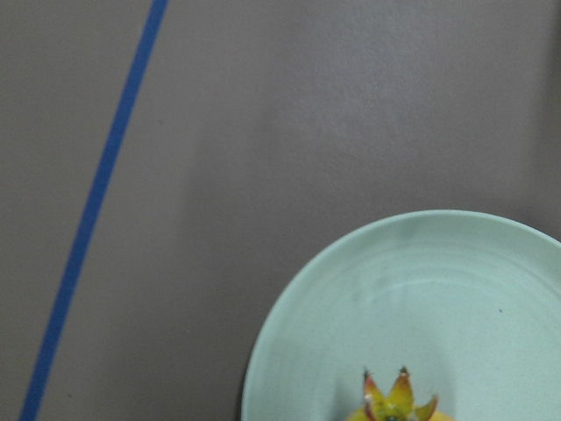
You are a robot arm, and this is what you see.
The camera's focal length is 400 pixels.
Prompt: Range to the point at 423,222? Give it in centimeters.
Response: 24.2

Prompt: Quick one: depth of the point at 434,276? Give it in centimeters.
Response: 24.6

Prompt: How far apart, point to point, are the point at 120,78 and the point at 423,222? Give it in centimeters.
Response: 22.5

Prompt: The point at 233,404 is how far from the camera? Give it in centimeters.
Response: 24.9

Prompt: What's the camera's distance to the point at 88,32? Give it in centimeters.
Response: 28.8

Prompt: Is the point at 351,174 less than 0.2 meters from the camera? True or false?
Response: False.

